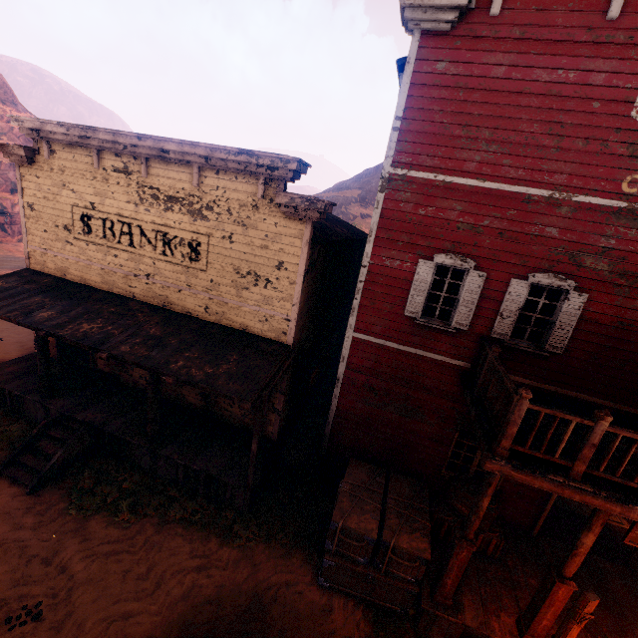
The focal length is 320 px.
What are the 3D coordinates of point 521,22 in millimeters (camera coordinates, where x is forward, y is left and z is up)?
(5922, -3766, 5505)

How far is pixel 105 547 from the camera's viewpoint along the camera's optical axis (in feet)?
23.4

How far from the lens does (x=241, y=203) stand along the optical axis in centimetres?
830

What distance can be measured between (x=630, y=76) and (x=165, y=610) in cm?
1324

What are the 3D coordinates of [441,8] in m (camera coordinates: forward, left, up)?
(6.05, -2.32, 5.89)

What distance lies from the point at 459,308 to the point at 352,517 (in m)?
5.23

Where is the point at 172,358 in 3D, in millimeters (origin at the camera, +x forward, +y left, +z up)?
(7883, 3609, -973)

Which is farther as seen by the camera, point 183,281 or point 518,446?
point 183,281

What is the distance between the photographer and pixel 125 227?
31.4 ft

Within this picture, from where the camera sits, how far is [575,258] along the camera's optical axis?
259 inches

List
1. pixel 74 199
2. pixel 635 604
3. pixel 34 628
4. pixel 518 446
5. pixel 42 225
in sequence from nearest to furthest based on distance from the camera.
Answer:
pixel 518 446 < pixel 34 628 < pixel 635 604 < pixel 74 199 < pixel 42 225

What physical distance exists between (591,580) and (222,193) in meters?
12.9

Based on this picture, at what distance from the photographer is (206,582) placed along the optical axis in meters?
6.84

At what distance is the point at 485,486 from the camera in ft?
18.1

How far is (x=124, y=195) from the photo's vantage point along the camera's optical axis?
30.5ft

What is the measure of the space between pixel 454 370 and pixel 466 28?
7.13 m

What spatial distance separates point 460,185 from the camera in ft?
22.5

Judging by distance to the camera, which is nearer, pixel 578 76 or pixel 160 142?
pixel 578 76

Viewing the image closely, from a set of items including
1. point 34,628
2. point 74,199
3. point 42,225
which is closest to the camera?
point 34,628

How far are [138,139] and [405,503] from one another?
1134 centimetres

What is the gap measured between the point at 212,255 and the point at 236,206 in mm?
1536

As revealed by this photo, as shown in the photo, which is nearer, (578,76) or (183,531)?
(578,76)

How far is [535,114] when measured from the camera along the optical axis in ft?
20.3
